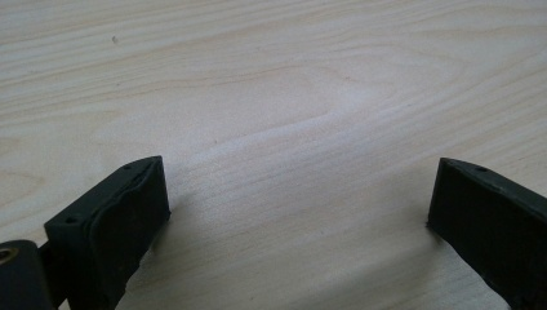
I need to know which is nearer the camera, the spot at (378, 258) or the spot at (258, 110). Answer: the spot at (378, 258)
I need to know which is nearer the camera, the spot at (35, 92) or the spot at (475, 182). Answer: the spot at (475, 182)
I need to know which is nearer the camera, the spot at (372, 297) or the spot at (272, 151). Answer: the spot at (372, 297)
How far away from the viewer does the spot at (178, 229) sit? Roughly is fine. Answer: 10 cm
